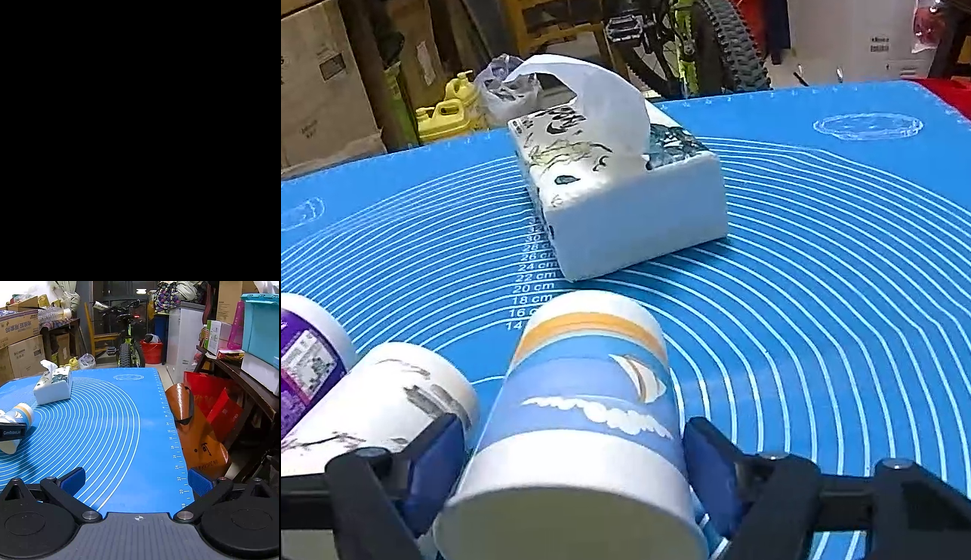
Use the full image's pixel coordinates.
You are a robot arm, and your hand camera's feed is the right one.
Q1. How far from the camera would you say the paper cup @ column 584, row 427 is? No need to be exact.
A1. ~11 cm

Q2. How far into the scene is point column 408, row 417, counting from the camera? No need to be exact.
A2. ~15 cm

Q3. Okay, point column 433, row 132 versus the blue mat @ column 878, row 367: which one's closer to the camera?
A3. the blue mat @ column 878, row 367

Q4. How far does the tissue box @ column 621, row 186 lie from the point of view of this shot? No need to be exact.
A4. ~26 cm

